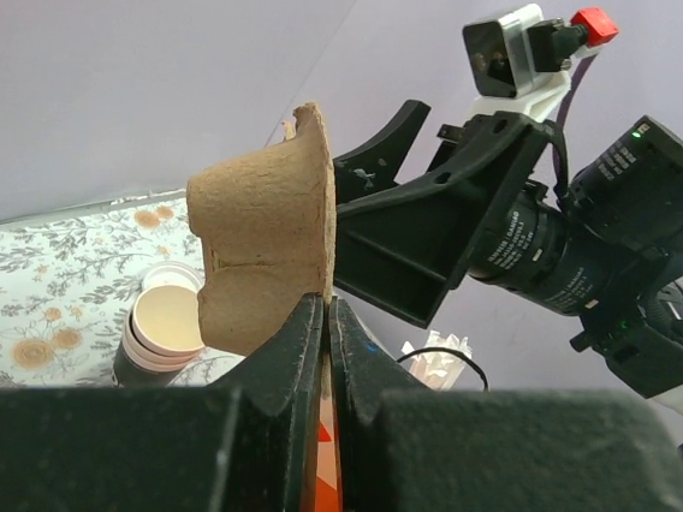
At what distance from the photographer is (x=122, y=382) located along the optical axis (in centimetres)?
52.5

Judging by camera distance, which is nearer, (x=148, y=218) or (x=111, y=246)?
(x=111, y=246)

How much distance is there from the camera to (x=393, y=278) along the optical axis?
0.703ft

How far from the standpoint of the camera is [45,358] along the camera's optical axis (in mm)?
529

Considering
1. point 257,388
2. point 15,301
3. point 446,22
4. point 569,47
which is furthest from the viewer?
point 446,22

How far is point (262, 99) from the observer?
85.2cm

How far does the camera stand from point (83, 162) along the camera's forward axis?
65.5cm

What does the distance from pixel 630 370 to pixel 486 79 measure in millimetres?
189

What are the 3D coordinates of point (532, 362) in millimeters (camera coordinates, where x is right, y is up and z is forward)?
(316, -176, 787)

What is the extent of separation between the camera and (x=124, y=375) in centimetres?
51.5

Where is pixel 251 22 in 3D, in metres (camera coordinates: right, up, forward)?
(-0.132, 0.346, 0.686)

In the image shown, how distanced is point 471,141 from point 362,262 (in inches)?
2.82

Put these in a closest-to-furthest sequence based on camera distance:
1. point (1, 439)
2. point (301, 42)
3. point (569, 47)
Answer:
point (1, 439) < point (569, 47) < point (301, 42)

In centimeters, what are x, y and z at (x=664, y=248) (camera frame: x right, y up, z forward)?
(17.1, 0.4, 25.0)

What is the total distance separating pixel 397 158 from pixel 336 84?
0.63 meters

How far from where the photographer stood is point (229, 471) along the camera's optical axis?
0.104 feet

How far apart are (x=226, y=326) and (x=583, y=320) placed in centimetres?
22.8

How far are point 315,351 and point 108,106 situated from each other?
2.094ft

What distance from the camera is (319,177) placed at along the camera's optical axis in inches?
5.41

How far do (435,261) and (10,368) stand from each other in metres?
0.51

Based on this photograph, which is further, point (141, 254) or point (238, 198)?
point (141, 254)

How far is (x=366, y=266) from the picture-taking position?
211mm
